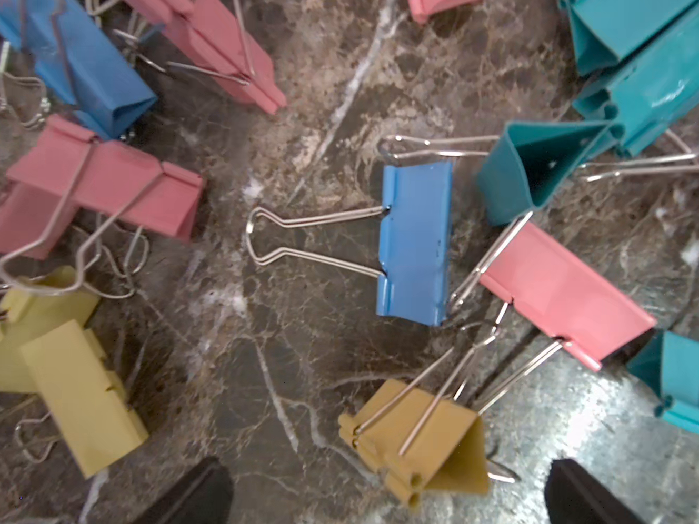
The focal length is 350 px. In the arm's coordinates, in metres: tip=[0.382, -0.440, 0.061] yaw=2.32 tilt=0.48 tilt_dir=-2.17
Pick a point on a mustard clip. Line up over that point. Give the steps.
Mustard clip: at (418, 436)
Where the gripper would land: (394, 443)
Error right in the image ≈ 0.008 m
Error up in the image ≈ 0.002 m
Image right, in the arm's axes = (cos(yaw), sin(yaw)) = (cos(2.32), sin(2.32)) = (-0.681, 0.732)
Image up, in the arm's axes = (-sin(yaw), cos(yaw)) = (-0.732, -0.681)
Move = error right × image right + error up × image up = 0.008 × (-0.681, 0.732) + 0.002 × (-0.732, -0.681) = (-0.007, 0.004) m
Goal = tip + move = (0.382, -0.440) + (-0.007, 0.004) = (0.375, -0.436) m
Length of the move = √((-0.007)² + 0.004²) = 0.008 m
Lined up before moving (within 0.02 m)? 0.008 < 0.02, so yes
